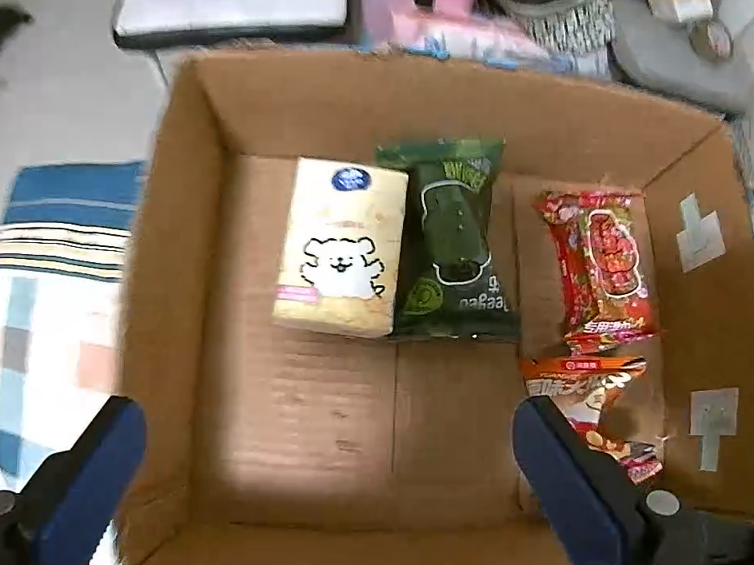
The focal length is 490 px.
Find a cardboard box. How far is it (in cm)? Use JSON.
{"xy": [312, 470], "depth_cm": 27.3}
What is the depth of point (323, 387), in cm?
28.8
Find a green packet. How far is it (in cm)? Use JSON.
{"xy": [449, 292], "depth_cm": 27.2}
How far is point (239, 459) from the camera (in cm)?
27.3
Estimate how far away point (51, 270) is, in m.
0.31
